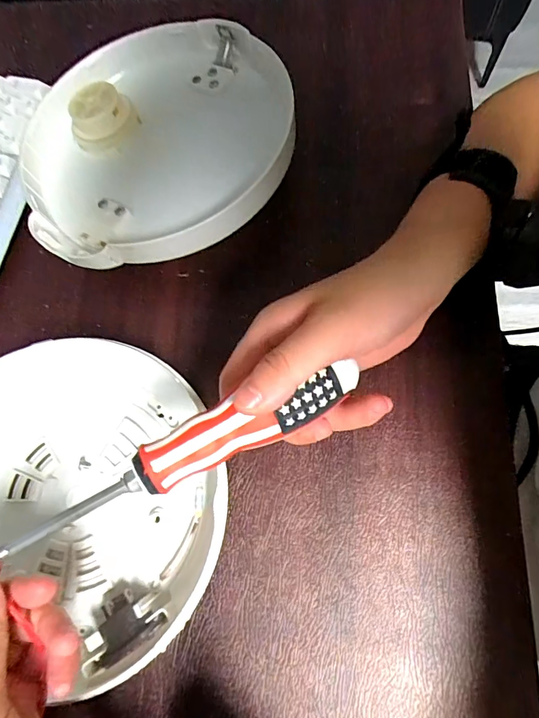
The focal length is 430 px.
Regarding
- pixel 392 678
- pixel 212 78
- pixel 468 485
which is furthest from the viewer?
pixel 212 78

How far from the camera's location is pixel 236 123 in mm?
330

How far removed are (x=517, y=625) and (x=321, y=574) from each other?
5.33 inches

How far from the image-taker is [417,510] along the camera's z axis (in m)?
0.273

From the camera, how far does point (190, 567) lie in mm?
260

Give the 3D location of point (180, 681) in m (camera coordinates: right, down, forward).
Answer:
(-0.054, 0.194, 0.255)

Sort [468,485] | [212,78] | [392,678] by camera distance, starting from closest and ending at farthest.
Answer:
[392,678]
[468,485]
[212,78]

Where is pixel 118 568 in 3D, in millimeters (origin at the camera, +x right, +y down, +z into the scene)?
(-95, 132, 268)

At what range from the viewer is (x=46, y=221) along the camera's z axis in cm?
30.6

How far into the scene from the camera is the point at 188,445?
7.47 inches

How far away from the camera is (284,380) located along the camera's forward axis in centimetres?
18.2

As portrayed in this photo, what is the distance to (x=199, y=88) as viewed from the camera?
34.3 cm

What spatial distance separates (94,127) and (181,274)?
0.127 meters

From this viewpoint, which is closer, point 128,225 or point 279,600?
point 279,600

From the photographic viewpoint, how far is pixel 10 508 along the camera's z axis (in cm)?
28.1

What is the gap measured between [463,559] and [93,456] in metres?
0.248

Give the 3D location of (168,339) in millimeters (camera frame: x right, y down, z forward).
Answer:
(-80, -16, 338)

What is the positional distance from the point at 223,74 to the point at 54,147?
14.8 cm

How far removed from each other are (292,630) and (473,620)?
4.30 inches

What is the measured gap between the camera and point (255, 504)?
28.1 cm

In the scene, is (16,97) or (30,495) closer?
(30,495)

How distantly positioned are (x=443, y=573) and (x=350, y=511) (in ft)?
0.214
